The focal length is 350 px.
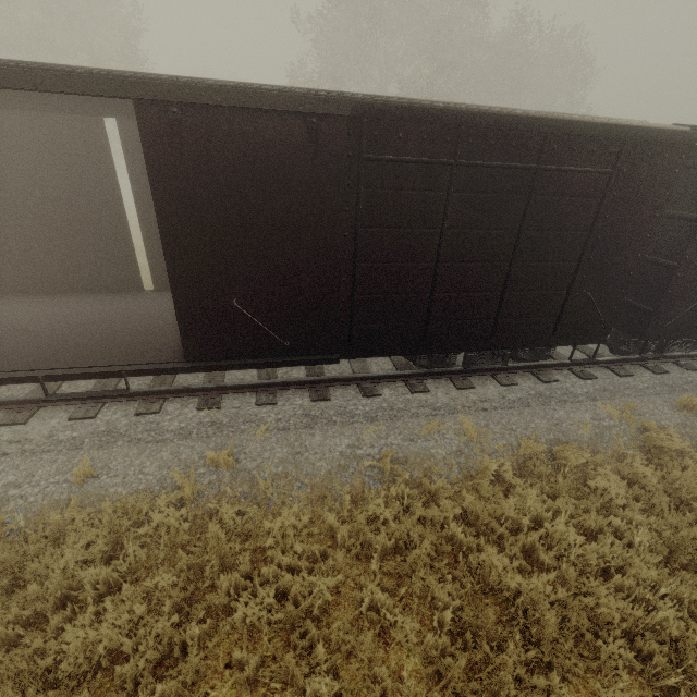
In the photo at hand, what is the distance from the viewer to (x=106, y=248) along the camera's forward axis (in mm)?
7461

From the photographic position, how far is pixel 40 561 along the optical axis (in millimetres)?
4059

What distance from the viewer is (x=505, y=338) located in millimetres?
6516

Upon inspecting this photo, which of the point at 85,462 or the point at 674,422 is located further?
the point at 674,422

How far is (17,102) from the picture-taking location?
5.89 meters

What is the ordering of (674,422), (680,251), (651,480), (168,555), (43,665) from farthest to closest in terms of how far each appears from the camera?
(674,422), (680,251), (651,480), (168,555), (43,665)

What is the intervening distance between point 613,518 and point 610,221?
4.72 metres

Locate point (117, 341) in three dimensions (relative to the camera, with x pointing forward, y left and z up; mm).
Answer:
(5918, 3930, 120)

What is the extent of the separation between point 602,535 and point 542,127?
5718mm

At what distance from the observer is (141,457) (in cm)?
554

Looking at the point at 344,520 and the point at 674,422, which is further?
the point at 674,422

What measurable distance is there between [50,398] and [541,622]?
694cm

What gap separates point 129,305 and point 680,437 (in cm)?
1146

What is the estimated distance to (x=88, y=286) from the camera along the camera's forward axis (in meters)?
7.75

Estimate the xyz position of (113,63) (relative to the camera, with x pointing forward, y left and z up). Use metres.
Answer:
(20.77, 13.98, 16.97)

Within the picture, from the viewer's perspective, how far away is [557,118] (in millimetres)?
4793

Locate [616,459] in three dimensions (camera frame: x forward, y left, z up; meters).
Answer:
(6.44, -4.96, -2.04)

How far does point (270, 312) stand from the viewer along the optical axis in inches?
209

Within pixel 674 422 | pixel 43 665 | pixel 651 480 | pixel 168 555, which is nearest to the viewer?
pixel 43 665

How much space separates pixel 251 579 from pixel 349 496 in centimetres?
165

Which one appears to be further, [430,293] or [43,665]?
[430,293]

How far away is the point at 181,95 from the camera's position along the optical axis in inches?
149
